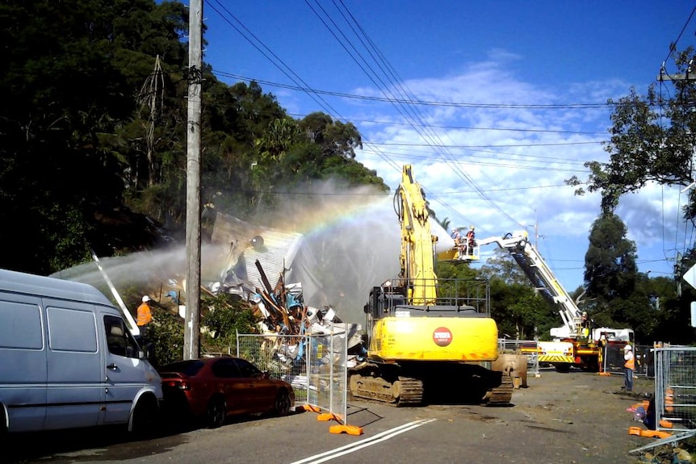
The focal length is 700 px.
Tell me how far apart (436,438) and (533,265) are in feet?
84.9

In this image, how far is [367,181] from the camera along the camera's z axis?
161 feet

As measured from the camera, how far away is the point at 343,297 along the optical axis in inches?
1366

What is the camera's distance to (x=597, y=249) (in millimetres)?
77562

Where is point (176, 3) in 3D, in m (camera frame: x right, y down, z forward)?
(-13.77, -18.34, 56.53)

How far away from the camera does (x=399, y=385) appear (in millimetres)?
17266

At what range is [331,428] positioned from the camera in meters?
13.0

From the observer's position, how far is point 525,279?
2963 inches

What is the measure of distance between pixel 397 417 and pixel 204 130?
38.0 m

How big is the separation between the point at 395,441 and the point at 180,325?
11.4 meters

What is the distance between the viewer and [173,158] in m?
42.4

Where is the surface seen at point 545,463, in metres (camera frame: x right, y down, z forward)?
(2.95, 3.47, 10.54)

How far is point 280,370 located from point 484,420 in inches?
224

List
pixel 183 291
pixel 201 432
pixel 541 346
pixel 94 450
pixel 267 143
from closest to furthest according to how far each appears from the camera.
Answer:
1. pixel 94 450
2. pixel 201 432
3. pixel 183 291
4. pixel 541 346
5. pixel 267 143

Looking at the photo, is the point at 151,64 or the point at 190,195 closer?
the point at 190,195

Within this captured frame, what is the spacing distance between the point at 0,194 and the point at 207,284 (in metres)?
11.6

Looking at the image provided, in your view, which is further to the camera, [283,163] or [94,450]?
[283,163]

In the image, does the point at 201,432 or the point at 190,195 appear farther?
the point at 190,195

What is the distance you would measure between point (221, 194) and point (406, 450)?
3220 centimetres

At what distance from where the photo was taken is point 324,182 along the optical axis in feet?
139

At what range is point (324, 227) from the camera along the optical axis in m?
36.6

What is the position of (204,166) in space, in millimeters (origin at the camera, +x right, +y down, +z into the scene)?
(-8534, -3894, 41938)

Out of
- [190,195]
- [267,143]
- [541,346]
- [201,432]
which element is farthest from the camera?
[267,143]
